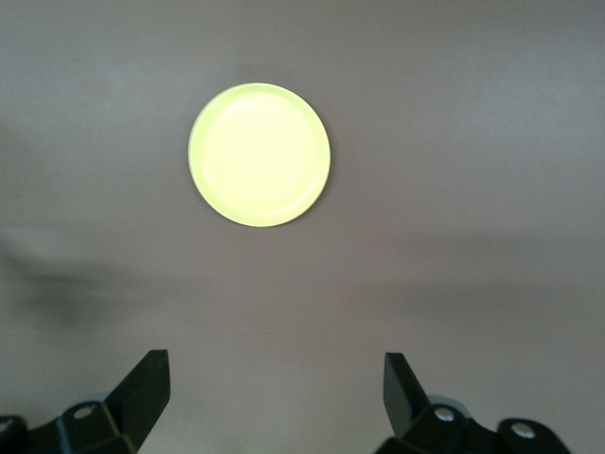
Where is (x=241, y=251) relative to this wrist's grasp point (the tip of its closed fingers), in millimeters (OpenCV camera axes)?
(-80, -27, 362)

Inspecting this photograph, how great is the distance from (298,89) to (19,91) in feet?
1.24

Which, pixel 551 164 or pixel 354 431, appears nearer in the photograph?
pixel 551 164

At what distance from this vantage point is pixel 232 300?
0.54 meters

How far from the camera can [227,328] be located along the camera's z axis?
55.1cm

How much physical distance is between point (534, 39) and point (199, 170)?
461mm

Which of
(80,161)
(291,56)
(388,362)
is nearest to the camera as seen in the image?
(388,362)

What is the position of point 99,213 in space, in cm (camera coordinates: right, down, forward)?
(-29.5, -2.2, 52.2)

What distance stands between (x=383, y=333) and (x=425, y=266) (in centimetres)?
11.9

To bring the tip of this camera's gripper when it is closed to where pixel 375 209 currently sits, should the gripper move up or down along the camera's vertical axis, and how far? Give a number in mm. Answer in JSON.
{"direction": "up", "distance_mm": 86}

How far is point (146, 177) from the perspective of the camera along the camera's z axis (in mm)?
509

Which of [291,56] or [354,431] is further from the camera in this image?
[354,431]

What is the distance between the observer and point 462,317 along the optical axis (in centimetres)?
53.5

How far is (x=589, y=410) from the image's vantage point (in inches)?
21.97

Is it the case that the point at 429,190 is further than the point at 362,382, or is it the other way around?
the point at 362,382

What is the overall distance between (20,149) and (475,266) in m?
0.66

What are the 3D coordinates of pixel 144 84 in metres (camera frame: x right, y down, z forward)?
(-0.214, -0.192, 0.484)

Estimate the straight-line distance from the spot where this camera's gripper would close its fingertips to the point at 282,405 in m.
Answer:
0.47

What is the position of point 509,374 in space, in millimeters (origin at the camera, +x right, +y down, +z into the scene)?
(311, 221, 550)

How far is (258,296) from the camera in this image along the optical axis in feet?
1.77

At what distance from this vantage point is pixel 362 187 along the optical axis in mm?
502

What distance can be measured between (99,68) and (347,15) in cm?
33.2

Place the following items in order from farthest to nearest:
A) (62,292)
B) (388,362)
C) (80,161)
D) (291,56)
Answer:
(62,292), (80,161), (291,56), (388,362)

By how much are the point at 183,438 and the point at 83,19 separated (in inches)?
24.95

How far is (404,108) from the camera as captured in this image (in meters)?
0.48

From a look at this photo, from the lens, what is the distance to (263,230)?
0.52 metres

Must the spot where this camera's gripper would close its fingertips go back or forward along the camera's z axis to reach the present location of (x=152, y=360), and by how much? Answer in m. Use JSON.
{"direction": "back", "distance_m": 0.027}
